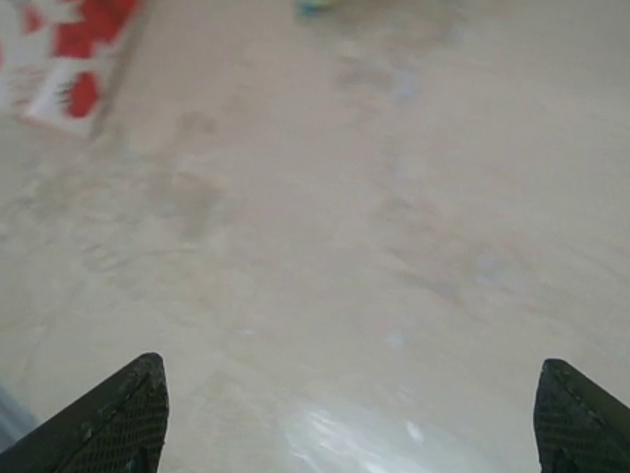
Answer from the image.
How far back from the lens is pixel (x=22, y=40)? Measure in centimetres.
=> Approximately 36.9 cm
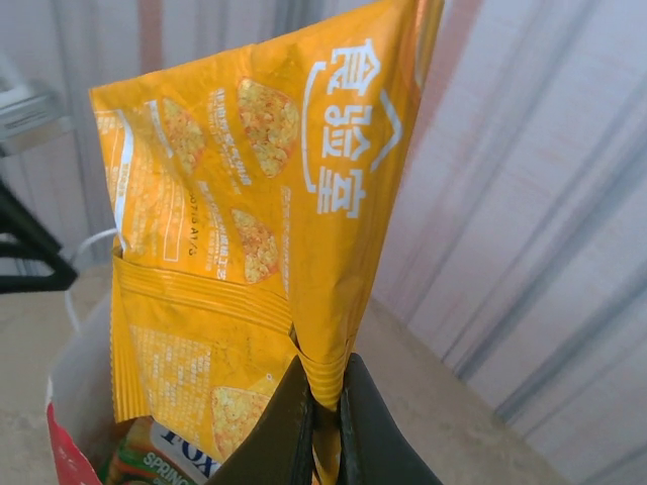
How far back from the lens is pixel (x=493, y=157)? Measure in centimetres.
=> Approximately 53.5 cm
